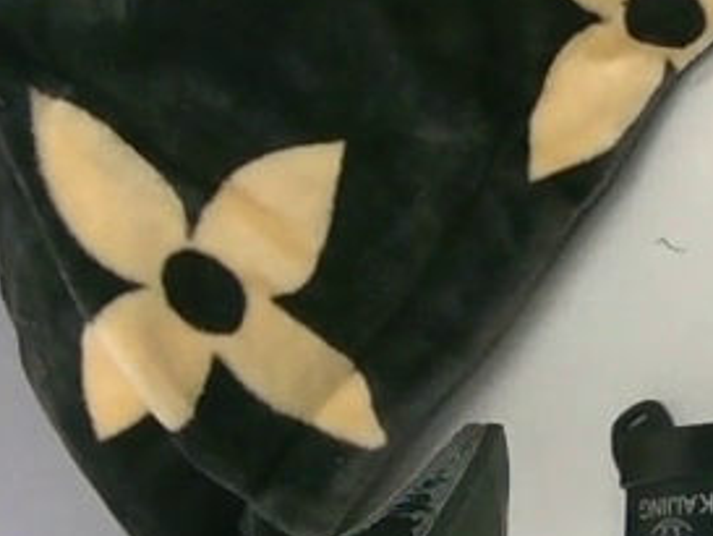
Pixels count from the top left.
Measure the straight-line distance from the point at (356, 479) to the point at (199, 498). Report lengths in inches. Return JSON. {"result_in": 2.6}
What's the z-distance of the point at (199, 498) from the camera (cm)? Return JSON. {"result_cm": 49.4}
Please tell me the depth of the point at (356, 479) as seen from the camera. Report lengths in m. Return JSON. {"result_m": 0.476}
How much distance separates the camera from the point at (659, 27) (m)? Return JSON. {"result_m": 0.413}
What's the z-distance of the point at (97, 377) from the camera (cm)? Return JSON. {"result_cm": 48.0}
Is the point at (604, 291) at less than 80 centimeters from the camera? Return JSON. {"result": true}
